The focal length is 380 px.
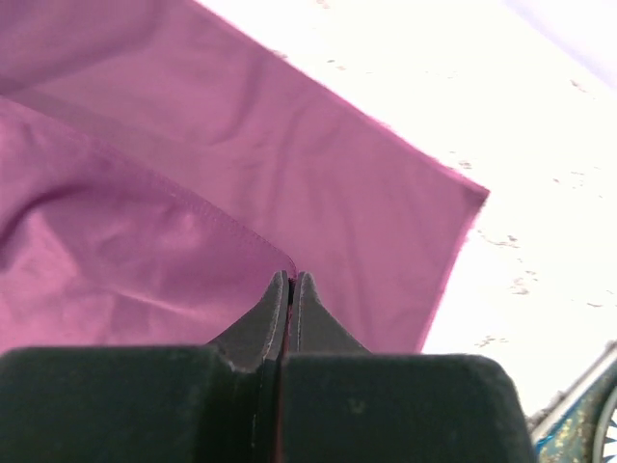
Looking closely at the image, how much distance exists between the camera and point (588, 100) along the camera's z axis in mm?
434

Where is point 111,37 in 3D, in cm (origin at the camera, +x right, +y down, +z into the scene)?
(-13.8, -13.7, 25.8)

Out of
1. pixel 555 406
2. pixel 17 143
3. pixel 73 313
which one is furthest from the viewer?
pixel 555 406

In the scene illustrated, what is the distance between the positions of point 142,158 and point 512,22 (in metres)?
0.39

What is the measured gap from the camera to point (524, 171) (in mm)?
400

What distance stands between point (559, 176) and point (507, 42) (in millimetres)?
156

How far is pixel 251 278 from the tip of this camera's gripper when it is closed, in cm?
13.3

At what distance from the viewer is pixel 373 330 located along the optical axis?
1.109 feet

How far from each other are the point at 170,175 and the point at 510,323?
36.5 centimetres

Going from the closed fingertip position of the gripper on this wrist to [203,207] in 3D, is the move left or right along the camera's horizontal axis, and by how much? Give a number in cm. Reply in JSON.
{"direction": "left", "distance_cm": 7.0}

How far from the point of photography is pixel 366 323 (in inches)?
13.20

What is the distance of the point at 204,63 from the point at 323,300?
0.21 m

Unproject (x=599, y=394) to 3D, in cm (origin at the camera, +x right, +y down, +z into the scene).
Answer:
(33.6, 18.4, 43.5)

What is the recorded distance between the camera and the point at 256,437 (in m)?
0.06

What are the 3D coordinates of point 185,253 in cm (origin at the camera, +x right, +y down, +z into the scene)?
(-8.5, 1.2, 25.6)

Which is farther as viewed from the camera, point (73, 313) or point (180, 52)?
point (180, 52)

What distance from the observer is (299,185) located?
30.9 centimetres

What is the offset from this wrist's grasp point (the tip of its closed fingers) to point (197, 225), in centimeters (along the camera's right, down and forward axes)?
(-7.2, -2.6, 11.0)

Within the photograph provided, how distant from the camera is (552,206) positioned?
0.42m

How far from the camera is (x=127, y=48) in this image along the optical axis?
26.2 cm

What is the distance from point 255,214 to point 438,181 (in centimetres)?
17.9

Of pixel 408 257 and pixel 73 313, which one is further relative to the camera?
pixel 408 257

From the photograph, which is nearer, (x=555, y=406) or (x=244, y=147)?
(x=244, y=147)

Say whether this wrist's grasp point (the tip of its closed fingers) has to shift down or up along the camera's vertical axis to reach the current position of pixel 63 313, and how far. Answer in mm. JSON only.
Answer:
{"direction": "down", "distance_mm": 28}

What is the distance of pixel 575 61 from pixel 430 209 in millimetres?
256

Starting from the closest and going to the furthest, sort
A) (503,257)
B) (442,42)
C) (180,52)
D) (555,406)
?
(180,52)
(442,42)
(503,257)
(555,406)

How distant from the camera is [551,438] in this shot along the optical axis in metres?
0.42
